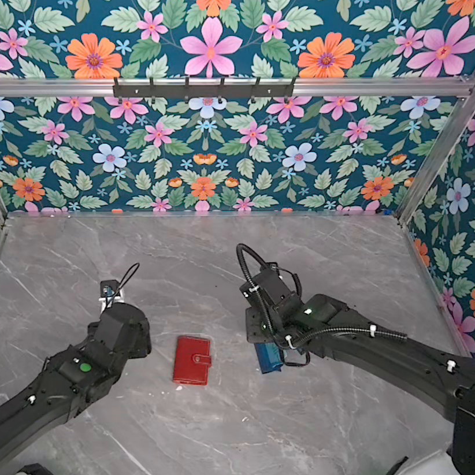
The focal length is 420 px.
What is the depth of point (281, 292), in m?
0.666
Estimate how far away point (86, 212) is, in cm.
127.6
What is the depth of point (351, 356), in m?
0.564
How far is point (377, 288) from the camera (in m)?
1.071
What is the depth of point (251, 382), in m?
0.919
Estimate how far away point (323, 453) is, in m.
0.831
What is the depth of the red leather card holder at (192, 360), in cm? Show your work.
Edge pixels: (189, 384), (194, 336)
True size ≈ 10.6 cm
Apparent size = √((194 - 189)² + (384 - 336)²) = 48 px
Distance from the camera = focal length × true size / apparent size = 420 × 10.6 / 48 = 92.8 cm
